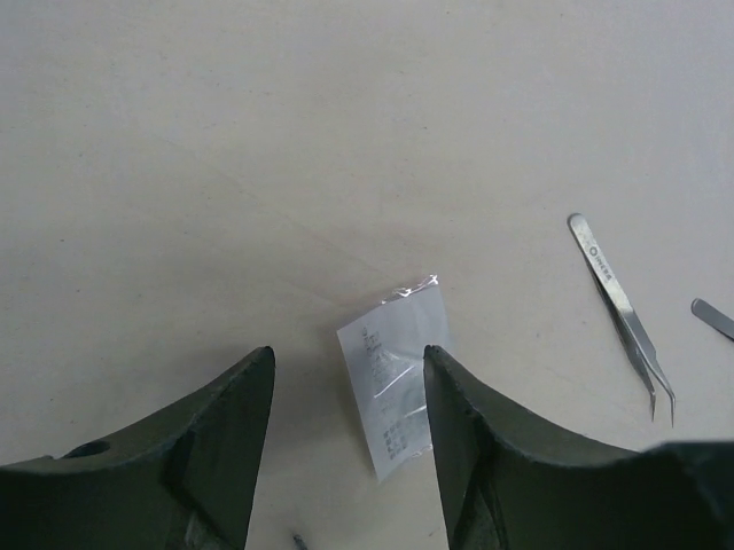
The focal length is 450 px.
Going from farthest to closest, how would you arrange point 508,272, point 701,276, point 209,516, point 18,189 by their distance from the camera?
1. point 701,276
2. point 508,272
3. point 18,189
4. point 209,516

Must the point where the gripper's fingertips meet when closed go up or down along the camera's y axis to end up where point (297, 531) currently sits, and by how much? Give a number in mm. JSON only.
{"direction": "down", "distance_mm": 68}

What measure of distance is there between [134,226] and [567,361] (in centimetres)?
19.1

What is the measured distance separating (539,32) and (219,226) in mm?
171

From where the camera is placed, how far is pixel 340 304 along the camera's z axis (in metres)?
0.169

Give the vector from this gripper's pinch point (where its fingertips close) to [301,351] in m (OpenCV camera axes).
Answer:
(-0.019, 0.002, 0.015)

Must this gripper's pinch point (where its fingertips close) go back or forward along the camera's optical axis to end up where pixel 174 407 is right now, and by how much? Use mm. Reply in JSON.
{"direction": "back", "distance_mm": 55}

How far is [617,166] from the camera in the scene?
8.86 inches

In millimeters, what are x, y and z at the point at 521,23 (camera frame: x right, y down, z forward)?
(67, -117, 203)

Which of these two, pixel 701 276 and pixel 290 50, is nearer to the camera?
pixel 290 50

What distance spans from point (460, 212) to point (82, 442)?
0.159 m

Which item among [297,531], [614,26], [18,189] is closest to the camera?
[18,189]

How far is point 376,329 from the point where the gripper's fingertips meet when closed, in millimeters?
28

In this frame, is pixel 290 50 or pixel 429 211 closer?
pixel 290 50

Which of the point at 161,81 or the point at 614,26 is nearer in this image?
the point at 161,81

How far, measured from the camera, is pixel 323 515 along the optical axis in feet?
0.544

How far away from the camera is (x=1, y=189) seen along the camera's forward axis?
0.430 ft

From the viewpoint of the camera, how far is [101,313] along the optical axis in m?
0.140

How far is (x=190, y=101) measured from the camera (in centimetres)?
15.1

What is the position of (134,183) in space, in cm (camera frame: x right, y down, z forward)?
(-7.8, -3.1, 14.4)

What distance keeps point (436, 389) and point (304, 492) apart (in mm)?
75

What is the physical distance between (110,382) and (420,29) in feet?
0.577

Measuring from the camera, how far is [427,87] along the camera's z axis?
18.5 centimetres

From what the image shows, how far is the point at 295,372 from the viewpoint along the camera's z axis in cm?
16.3

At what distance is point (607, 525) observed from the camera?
0.044 m

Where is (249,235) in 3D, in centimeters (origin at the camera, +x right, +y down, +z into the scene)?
(-4.4, -1.5, 15.7)

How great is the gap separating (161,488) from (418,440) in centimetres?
13.0
